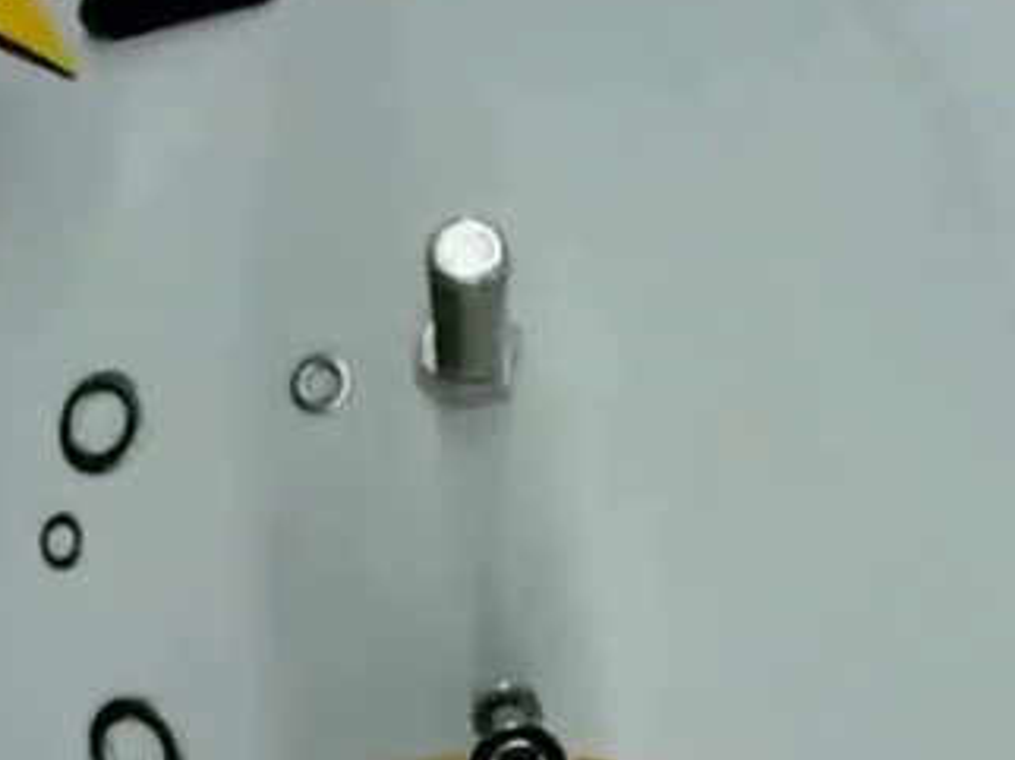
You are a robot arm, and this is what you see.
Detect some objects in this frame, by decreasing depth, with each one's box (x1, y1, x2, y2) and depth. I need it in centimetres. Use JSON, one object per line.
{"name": "silver metal bolt", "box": [473, 681, 545, 738], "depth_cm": 18.4}
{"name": "silver metal bolt", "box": [419, 218, 520, 407], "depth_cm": 18.2}

